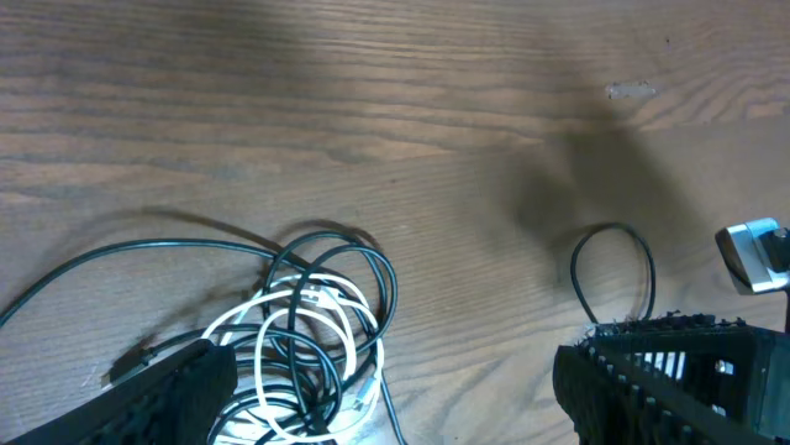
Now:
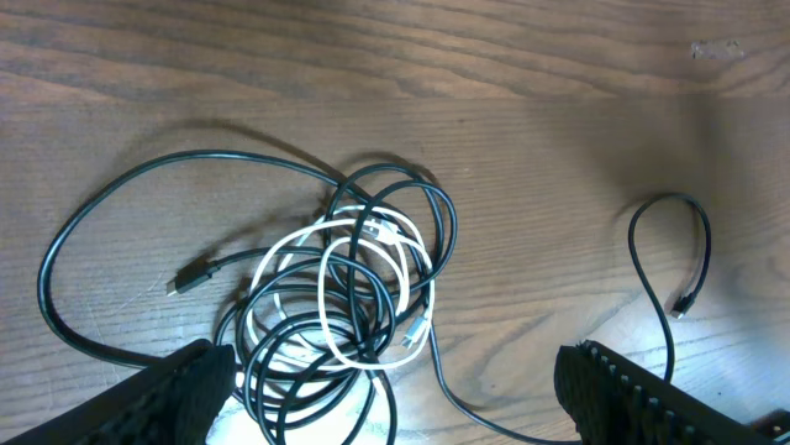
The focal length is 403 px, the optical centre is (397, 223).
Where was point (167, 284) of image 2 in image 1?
[102, 378]
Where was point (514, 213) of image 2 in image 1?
[456, 262]
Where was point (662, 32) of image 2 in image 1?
[577, 79]
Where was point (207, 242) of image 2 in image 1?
[144, 329]
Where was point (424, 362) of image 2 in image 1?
[380, 423]
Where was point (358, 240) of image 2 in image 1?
[296, 310]
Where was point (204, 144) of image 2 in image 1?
[135, 232]
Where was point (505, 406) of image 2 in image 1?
out of view
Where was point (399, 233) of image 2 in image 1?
[341, 296]
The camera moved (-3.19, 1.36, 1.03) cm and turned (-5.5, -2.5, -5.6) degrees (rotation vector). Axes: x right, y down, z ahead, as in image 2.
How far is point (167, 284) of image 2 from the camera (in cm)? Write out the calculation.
In image 1: (102, 378)
Lens distortion: small
With the camera's turn undone = (102, 378) rotated by (5.5, 2.5, 5.6) degrees = (125, 305)
Disparity in x = 125 - 167 = -42 px
Pixels from centre = 125 - 397 = -272 px
Depth = (focal length * move right - pixels from centre * move ahead) / disparity = (403 * (-3.19) - (-272) * 1.03) / (-42) = (-1285.57 - (-280.16)) / (-42) = -1005.41 / (-42) = 23.9 cm
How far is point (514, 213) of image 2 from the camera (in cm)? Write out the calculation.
In image 1: (456, 262)
Lens distortion: small
With the camera's turn undone = (456, 262) rotated by (5.5, 2.5, 5.6) degrees = (471, 230)
Disparity in x = 471 - 514 = -43 px
Pixels from centre = 471 - 397 = 74 px
Depth = (focal length * move right - pixels from centre * move ahead) / disparity = (403 * (-3.19) - 74 * 1.03) / (-43) = (-1285.57 - 76.22) / (-43) = -1361.79 / (-43) = 31.7 cm
